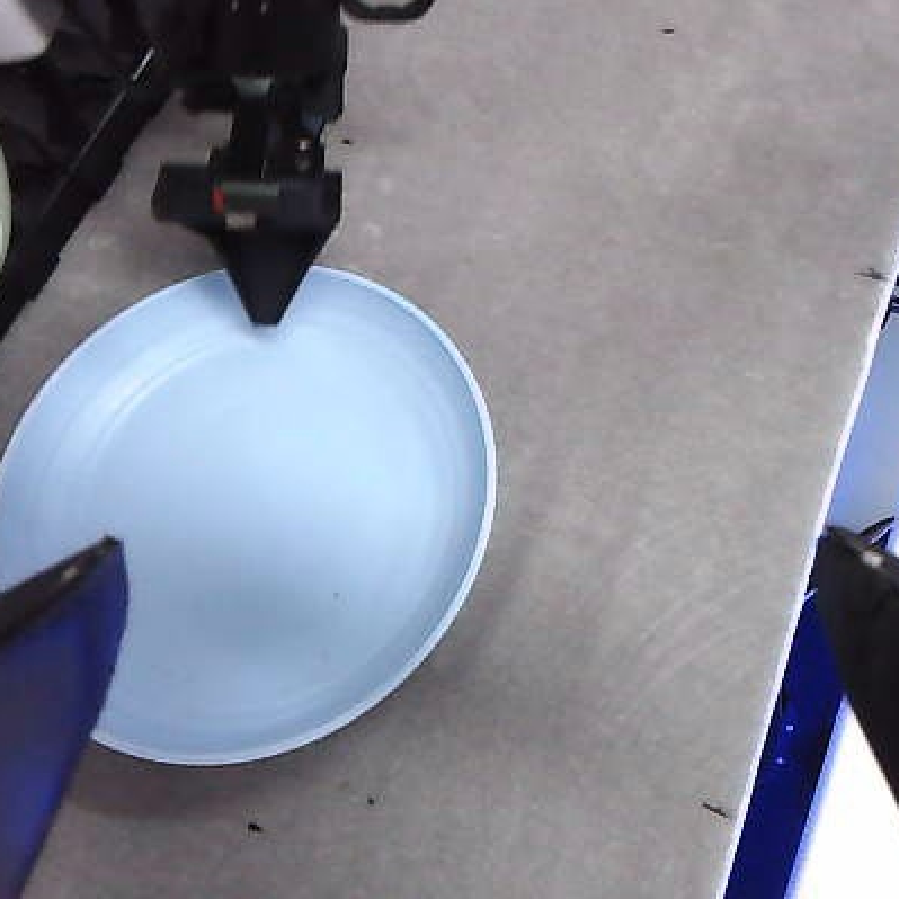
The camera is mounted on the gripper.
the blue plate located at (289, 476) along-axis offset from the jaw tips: 259 mm
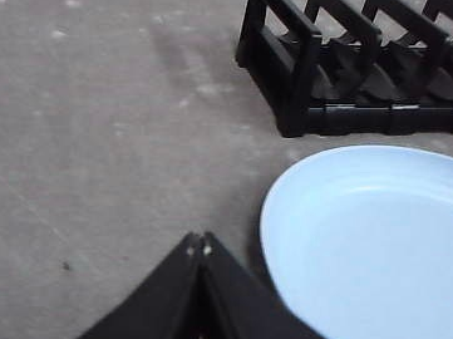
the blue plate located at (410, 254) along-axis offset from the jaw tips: 155 mm
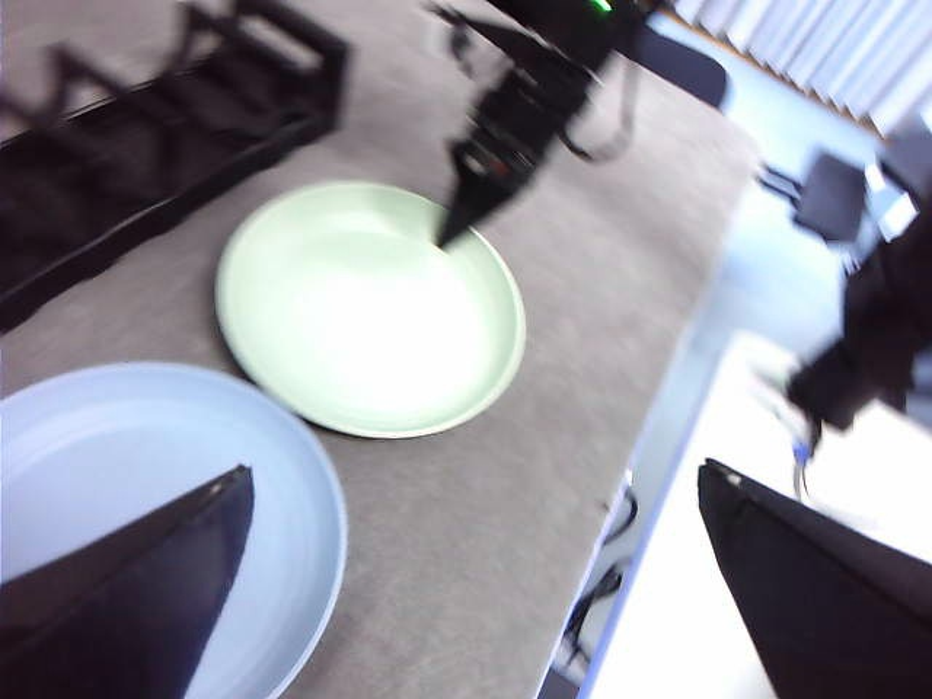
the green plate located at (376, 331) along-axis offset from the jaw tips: 320 mm
